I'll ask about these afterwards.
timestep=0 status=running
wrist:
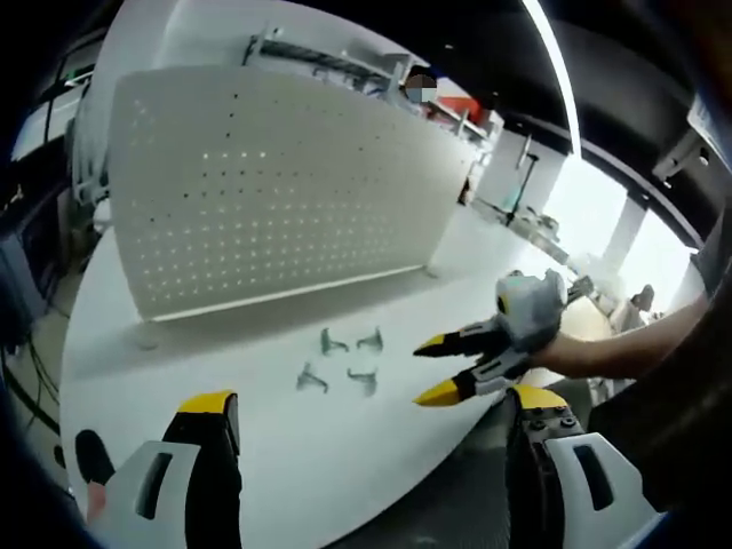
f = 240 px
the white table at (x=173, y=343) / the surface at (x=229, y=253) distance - 172mm
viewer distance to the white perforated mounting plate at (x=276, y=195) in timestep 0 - 316mm
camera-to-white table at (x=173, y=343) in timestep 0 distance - 274mm
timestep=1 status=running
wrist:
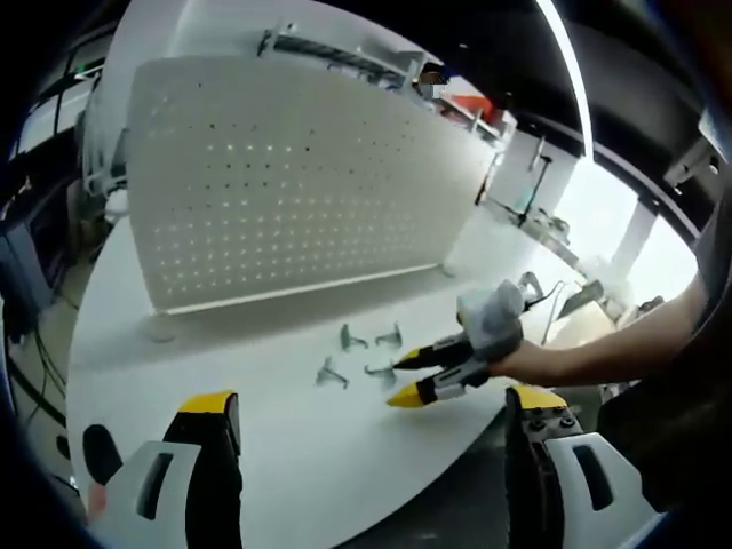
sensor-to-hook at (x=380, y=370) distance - 357mm
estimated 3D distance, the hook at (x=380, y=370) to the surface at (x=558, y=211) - 5394mm
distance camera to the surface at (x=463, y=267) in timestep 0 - 803mm
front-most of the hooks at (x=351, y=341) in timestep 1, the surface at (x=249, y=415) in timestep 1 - the surface at (x=249, y=415) in timestep 1
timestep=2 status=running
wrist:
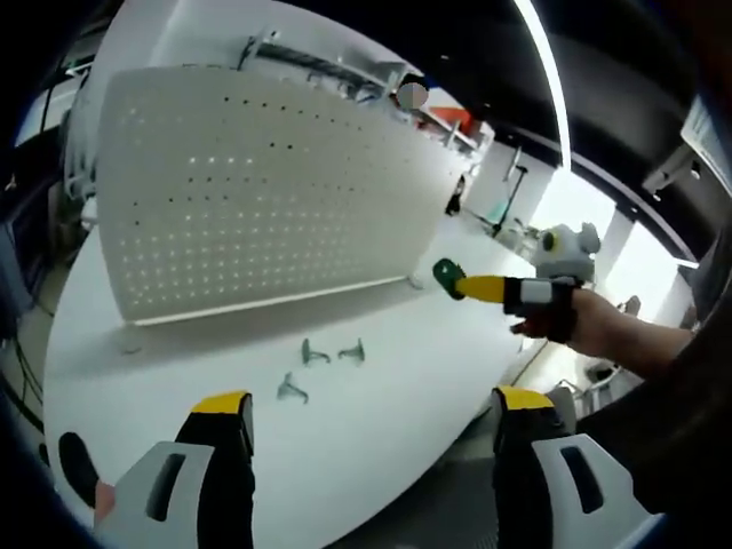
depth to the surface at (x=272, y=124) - 246mm
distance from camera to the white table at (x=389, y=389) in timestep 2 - 366mm
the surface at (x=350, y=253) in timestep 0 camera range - 487mm
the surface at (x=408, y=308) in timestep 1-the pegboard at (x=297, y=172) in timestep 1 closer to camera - the pegboard at (x=297, y=172) in timestep 1
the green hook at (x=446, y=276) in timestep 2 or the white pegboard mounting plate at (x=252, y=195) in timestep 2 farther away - the white pegboard mounting plate
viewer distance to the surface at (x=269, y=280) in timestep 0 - 402mm
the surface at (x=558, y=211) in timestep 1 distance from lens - 3754mm
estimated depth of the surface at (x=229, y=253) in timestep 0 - 322mm
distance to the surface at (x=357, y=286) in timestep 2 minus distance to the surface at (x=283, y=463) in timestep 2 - 365mm
